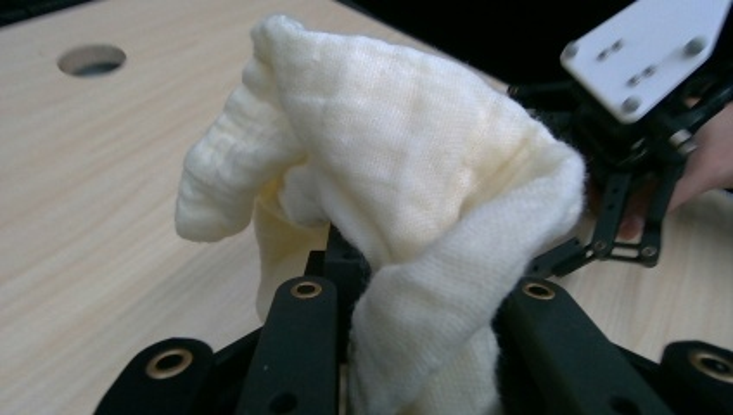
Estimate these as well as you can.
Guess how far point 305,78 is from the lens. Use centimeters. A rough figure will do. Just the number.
8
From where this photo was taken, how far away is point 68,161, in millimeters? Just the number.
248
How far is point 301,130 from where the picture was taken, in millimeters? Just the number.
79
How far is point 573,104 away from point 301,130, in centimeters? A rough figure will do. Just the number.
23
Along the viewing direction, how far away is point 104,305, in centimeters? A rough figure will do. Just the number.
20
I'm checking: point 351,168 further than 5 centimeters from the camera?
Yep
